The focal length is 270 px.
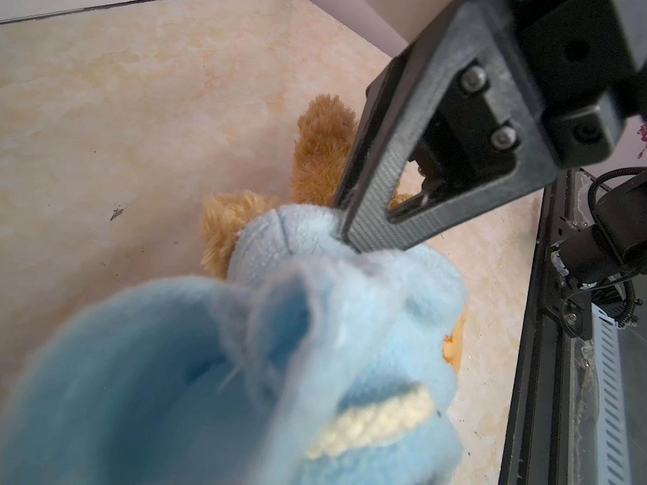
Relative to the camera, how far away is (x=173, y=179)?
0.987 ft

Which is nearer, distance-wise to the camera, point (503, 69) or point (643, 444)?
point (503, 69)

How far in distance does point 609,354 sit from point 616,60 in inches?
16.35

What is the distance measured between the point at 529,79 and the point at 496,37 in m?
0.02

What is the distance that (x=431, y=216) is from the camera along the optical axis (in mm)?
86

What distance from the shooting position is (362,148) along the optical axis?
9.9 centimetres

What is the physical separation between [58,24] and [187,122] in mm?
220

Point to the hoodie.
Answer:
(251,357)

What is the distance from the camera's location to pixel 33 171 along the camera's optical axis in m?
0.27

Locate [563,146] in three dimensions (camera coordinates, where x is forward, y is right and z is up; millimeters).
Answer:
(84, 83, 31)

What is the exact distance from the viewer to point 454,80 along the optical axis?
0.08 m

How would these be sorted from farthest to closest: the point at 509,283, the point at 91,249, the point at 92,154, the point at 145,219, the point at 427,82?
the point at 509,283, the point at 92,154, the point at 145,219, the point at 91,249, the point at 427,82

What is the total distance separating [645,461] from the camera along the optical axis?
25.9 centimetres

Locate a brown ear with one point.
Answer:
(226, 235)

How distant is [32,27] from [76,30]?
0.134ft

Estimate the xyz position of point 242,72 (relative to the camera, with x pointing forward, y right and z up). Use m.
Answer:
(0.416, -0.121, 0.242)

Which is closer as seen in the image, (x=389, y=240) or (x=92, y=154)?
(x=389, y=240)

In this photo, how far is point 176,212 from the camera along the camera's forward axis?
0.932ft

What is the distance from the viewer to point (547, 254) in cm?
37.2
